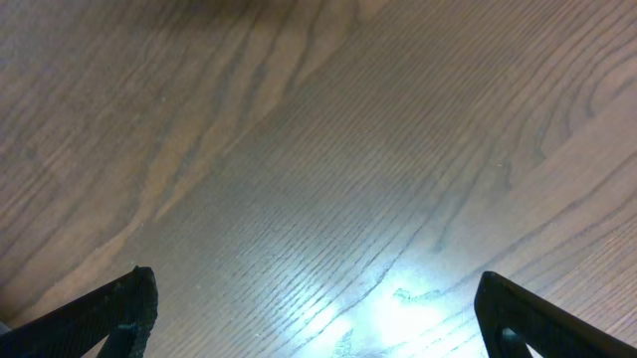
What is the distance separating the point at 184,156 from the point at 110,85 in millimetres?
74

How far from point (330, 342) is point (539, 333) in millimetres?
241

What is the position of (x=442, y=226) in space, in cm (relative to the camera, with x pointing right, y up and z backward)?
(10.6, -4.0, -26.8)

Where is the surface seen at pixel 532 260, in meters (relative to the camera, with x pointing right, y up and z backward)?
(0.189, -0.072, -0.278)

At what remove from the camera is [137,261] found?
260 mm

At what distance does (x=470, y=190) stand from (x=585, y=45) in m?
0.143

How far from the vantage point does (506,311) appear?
0.081 m

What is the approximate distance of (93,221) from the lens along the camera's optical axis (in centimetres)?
25.3

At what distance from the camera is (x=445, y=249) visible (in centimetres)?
27.2

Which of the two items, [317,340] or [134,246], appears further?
[317,340]

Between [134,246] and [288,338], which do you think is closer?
[134,246]

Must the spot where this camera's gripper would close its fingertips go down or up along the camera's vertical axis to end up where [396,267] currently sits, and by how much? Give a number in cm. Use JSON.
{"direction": "down", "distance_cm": 4.1}

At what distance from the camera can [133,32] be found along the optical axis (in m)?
0.232

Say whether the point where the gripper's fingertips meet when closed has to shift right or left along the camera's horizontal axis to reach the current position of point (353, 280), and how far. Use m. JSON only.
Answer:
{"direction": "right", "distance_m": 0.032}

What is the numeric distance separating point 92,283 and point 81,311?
24.3cm

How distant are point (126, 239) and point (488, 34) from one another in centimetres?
32.5

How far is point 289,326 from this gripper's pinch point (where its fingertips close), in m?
0.205

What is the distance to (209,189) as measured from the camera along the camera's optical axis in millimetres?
253

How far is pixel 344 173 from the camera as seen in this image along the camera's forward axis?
10.11 inches

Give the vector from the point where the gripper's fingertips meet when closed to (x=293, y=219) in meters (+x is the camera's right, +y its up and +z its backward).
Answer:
(-0.018, 0.001, -0.166)

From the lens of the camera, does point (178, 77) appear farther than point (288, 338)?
No

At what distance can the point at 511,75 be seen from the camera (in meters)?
0.251

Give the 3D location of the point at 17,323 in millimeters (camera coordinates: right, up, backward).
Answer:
(-244, -120, -263)

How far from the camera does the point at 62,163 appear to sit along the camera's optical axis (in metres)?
0.244

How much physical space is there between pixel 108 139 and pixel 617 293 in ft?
1.477
